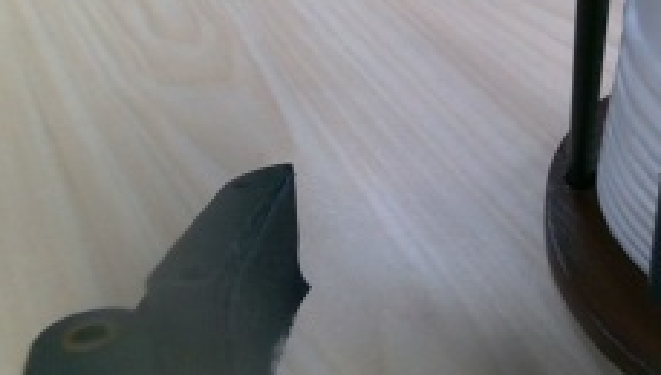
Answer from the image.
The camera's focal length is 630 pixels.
<question>Is point (243, 281) farther from the camera than point (408, 315), or is it the other way around? Return JSON.</question>
<answer>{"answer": "point (408, 315)"}</answer>
<question>At what distance from the camera does point (59, 82) appear? In mm, please. Return JSON.</question>
<answer>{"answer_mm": 256}</answer>
<question>Distance of point (171, 220) from the lens? In mm, please. Return JSON.</question>
<answer>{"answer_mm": 199}</answer>
<question>I need to know: is point (252, 350) nearer the camera than point (512, 324) is? Return JSON.</question>
<answer>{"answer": true}</answer>
<question>What's the 3D distance point (512, 324) to point (171, 220)? In mm, please. Return JSON.</question>
<answer>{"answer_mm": 106}</answer>
<question>How far does point (445, 116) lie from the point of view of this shot? In mm, please. Return JSON.</question>
<answer>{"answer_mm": 201}</answer>
